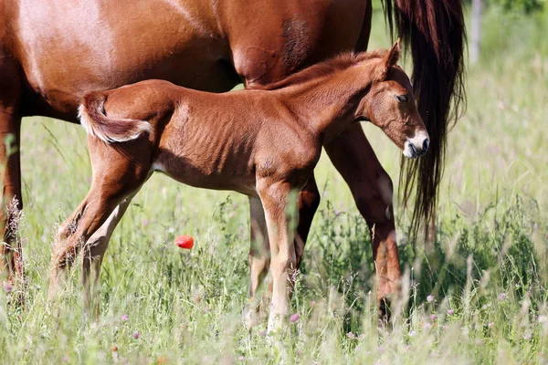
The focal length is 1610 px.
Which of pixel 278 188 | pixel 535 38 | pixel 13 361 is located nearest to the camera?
pixel 13 361

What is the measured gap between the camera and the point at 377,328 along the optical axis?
615 cm

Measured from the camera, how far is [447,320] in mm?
7363

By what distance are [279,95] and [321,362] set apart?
131cm

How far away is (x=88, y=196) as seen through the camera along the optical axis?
6422 millimetres

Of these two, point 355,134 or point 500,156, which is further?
point 500,156

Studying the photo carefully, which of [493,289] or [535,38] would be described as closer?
[493,289]

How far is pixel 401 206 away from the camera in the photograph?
32.7ft

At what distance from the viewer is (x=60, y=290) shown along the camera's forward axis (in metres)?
6.28

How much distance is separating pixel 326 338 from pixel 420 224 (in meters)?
2.25

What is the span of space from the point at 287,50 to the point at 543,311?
5.28 ft

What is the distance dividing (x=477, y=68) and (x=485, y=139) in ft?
20.1

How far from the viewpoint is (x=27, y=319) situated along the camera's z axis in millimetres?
6223

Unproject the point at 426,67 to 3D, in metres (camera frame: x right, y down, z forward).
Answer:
(0.77, -0.58, 8.12)

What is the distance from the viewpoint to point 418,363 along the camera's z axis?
5664 millimetres

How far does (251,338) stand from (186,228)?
133 inches

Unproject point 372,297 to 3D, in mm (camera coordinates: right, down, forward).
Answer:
(477, 557, 7824)

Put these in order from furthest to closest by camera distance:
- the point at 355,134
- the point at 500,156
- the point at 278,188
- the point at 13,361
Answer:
the point at 500,156 > the point at 355,134 > the point at 278,188 > the point at 13,361

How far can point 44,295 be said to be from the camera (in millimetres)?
6199

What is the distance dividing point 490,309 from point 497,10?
36.2 feet

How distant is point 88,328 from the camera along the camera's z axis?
620cm

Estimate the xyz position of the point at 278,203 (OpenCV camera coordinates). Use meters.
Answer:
(0.02, 0.09, 6.53)
